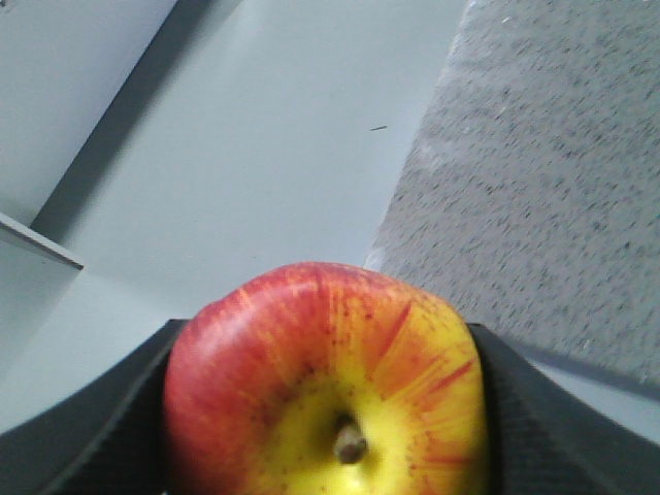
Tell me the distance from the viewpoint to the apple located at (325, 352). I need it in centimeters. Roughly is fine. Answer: Estimated at 9 cm.
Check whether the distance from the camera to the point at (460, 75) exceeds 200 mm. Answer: Yes.
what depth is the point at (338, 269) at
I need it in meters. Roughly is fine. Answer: The camera is 0.10 m from the point at (338, 269).
